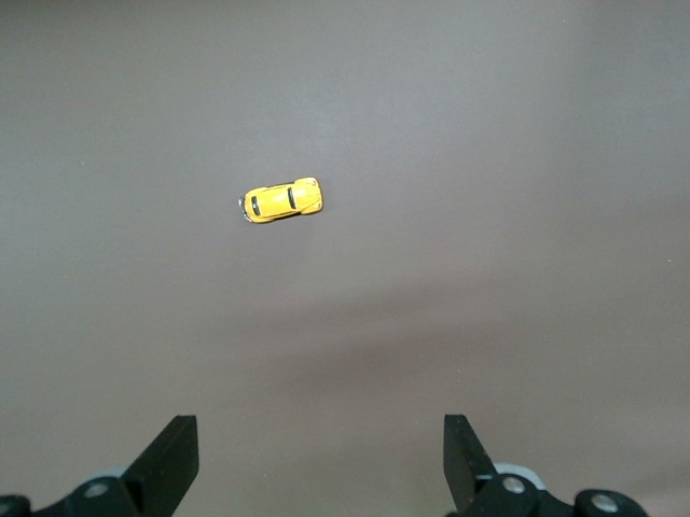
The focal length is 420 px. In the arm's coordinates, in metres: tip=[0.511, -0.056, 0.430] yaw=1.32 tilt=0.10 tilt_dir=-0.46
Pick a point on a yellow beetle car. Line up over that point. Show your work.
Yellow beetle car: pixel (264, 204)
Spot straight below the gripper: (347, 250)
Error right in the picture ≈ -0.108 m
Error up in the picture ≈ 0.068 m
Picture right, in the arm's axes = (cos(yaw), sin(yaw)) = (cos(1.32), sin(1.32)) = (0.248, 0.969)
Picture up, in the arm's axes = (-sin(yaw), cos(yaw)) = (-0.969, 0.248)
Move = error right * picture right + error up * picture up = -0.108 * (0.248, 0.969) + 0.068 * (-0.969, 0.248) = (-0.093, -0.088) m
New position = tip + move = (0.511, -0.056) + (-0.093, -0.088) = (0.418, -0.144) m
Distance to move = sqrt((-0.093)^2 + (-0.088)^2) = 0.128 m
Lined up before the move (within 0.02 m)? 0.128 >= 0.02, so no
